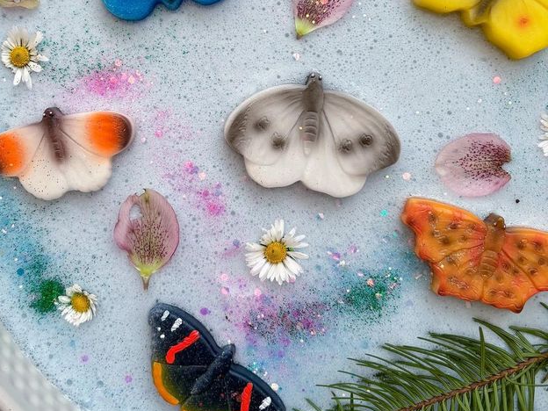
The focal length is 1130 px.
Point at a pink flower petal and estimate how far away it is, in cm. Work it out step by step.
Location: (147, 232)
Edge pixels: (144, 190), (147, 286)
Span in the image = sqrt((147 - 144)^2 + (286 - 190)^2) = 96 px
Physical span: about 3.7 cm
Depth = focal length * physical span / span in the image = 1130 * 3.7 / 96 = 43.6 cm
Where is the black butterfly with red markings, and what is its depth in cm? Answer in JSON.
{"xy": [208, 378], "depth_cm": 42.4}
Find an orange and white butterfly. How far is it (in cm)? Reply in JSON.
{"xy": [61, 152], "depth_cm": 42.2}
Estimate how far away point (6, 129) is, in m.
0.430
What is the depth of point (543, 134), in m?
0.424
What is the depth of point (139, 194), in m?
0.429
